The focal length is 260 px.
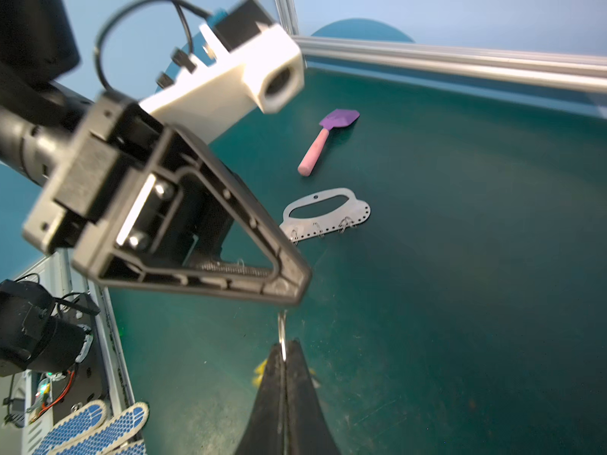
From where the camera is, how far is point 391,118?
518 mm

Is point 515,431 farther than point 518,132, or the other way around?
point 518,132

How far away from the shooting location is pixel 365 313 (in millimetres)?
324

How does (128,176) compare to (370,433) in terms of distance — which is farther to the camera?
(370,433)

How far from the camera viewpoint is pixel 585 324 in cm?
27.4

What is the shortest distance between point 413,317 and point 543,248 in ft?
0.547

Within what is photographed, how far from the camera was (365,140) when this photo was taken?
500 millimetres

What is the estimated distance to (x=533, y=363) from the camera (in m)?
0.266

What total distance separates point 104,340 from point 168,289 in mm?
396

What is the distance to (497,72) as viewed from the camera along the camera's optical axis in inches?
17.09

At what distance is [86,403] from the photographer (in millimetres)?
332

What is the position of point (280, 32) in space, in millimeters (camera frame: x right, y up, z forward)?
(-13, 96, 127)

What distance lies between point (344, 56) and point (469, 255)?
50.6 centimetres

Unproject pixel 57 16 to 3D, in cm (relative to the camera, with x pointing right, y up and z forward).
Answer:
(-11.8, 9.5, 10.6)

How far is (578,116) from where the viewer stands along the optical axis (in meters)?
0.408

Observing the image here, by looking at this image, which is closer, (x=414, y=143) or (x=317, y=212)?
(x=317, y=212)

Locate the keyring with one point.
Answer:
(326, 215)

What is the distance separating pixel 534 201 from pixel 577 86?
0.166 metres
